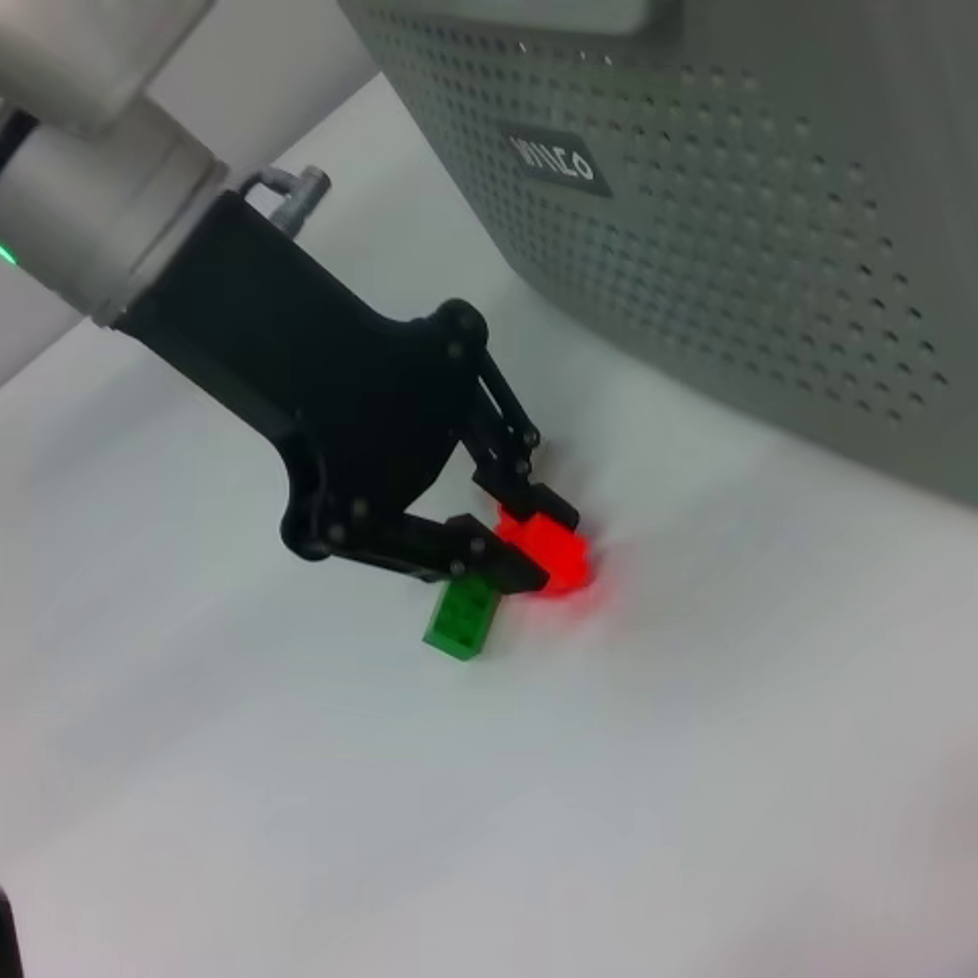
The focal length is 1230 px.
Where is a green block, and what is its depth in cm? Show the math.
Position in the image: (461, 618)
Endpoints: (437, 606), (490, 627)
Apparent span = sqrt((490 - 437)^2 + (627 - 606)^2) = 57 px
True span: about 1.8 cm
Distance from the camera = focal length * true span / apparent span = 1230 * 1.8 / 57 = 38.8 cm
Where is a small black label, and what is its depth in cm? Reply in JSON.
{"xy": [553, 161], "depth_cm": 36.8}
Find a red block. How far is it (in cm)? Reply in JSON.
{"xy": [542, 553], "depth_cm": 39.0}
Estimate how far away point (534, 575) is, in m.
0.385
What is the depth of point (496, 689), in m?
0.383
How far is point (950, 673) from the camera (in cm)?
30.5
